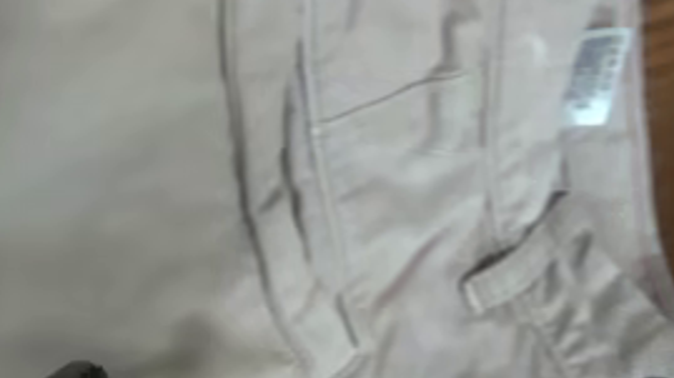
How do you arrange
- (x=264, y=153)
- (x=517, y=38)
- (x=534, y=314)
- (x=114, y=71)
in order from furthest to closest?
(x=534, y=314)
(x=517, y=38)
(x=264, y=153)
(x=114, y=71)

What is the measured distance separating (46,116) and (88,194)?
0.019m

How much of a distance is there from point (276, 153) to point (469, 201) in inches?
2.76

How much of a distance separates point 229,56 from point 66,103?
0.036m

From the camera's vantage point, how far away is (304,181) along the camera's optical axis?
0.667ft

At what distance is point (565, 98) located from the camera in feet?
0.823

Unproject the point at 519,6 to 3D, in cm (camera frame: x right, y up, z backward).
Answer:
(5.0, 5.0, -21.6)

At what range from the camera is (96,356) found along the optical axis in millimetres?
183

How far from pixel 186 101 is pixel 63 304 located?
0.164 feet

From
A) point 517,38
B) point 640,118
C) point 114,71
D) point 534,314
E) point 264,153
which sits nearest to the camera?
point 114,71

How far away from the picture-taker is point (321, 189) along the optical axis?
8.16 inches

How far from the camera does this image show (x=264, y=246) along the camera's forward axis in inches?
7.91

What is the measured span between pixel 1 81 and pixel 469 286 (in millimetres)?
146

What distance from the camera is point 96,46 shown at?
0.165m

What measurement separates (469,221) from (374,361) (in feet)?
0.161

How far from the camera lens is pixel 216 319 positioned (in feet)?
0.655

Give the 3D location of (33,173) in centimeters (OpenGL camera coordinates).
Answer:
(-6.1, 0.3, -16.7)

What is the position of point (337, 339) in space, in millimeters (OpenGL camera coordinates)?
(0, -40, -223)

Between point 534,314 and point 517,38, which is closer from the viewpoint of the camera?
point 517,38

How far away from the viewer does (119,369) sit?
0.611ft

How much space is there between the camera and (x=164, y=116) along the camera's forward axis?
177mm

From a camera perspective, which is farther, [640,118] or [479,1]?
[640,118]

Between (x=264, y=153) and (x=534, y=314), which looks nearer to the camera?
(x=264, y=153)
